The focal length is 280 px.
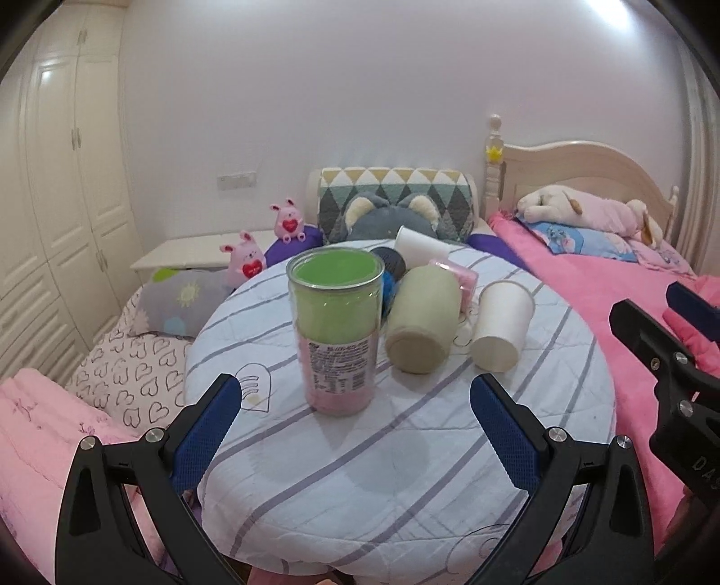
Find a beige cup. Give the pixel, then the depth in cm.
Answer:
(423, 324), 24.0 cm

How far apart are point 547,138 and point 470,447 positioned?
1.454 m

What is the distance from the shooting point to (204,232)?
4.757 ft

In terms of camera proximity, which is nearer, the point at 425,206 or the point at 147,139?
the point at 425,206

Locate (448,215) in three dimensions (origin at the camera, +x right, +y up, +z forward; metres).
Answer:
(0.382, 0.323, 1.042)

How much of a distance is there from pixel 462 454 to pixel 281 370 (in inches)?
7.43

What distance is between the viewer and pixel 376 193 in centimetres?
107.0

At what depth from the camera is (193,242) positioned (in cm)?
136.8

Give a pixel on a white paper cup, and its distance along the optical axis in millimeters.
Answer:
[502,326], 236 millimeters

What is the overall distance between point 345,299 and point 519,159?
51.29 inches

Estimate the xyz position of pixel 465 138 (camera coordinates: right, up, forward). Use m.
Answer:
(0.504, 0.714, 1.044)

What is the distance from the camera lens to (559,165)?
3.214ft

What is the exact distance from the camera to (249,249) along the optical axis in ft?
2.156

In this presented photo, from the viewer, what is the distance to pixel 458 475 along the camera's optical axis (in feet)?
0.544

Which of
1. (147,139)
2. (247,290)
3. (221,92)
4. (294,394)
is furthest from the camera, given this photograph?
(147,139)

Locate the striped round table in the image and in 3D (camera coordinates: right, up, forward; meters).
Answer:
[405,473], at (0.038, -0.132, 0.174)

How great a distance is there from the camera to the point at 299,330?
191 millimetres

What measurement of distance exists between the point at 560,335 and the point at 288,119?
51.89 inches

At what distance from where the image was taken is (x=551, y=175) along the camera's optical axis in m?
1.019

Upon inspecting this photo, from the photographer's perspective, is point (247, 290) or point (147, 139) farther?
point (147, 139)
